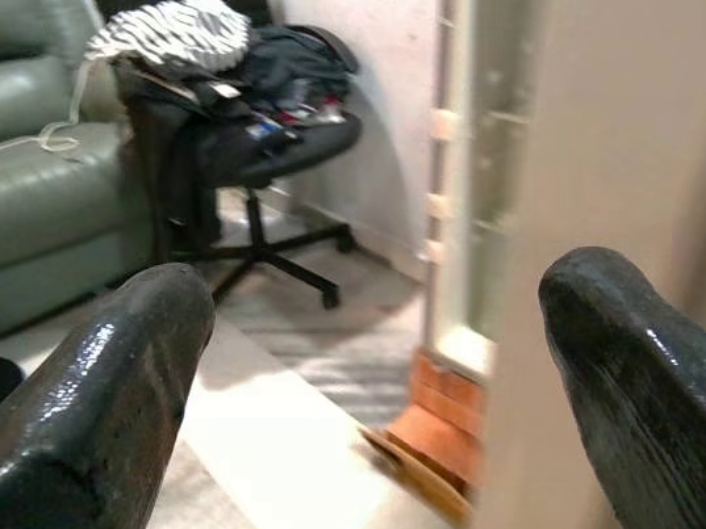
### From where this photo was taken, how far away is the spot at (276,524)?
912 millimeters

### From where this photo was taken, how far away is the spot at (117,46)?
1094 millimeters

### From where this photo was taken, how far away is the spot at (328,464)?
1007 millimeters

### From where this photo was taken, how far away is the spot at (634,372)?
73 millimeters

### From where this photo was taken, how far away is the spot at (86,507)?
58 millimeters

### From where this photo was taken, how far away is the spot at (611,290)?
83 millimeters

